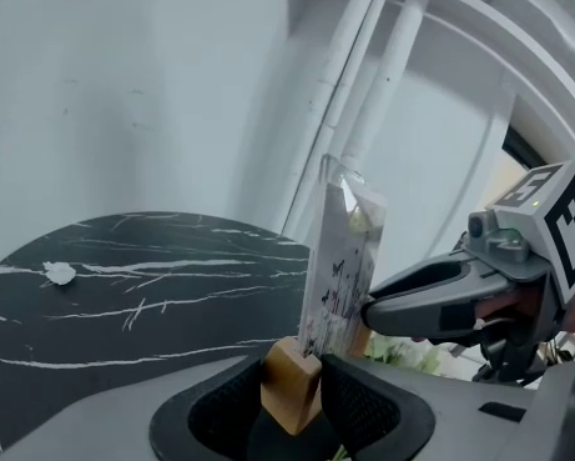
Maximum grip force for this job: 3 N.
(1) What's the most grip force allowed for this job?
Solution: The maximum grip force allowed is 3 N.
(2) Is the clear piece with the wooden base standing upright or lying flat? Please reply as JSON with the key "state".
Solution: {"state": "upright"}
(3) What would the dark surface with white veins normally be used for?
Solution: It looks like a tabletop, which is normally used for setting things on.
(4) Estimate how far the spot located at (338, 264) lies from point (352, 231) in the physical scene. [inches]
Solution: 1.1
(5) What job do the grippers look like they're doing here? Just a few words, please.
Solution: Handling a clear item with a wooden base
